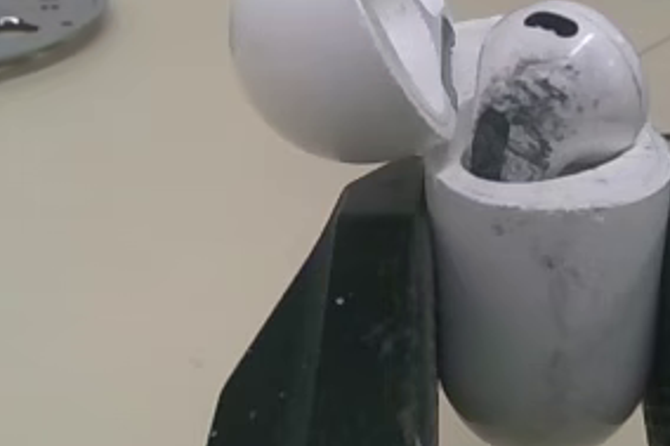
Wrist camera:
[request] What's the camera's distance to the lid at <340, 27> in centimetres? No need to be exact.
[reply] 7 centimetres
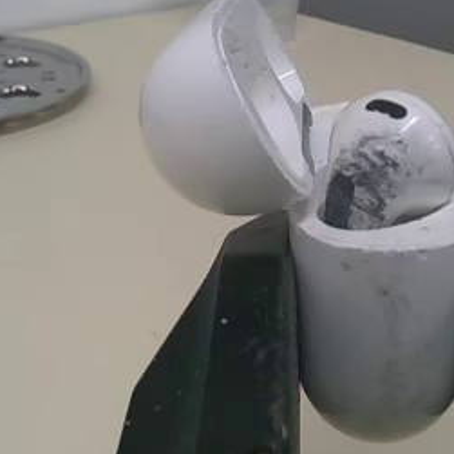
[request] What's the camera's distance to the earbud at <393, 160> in centimetres? No need to be exact.
[reply] 7 centimetres
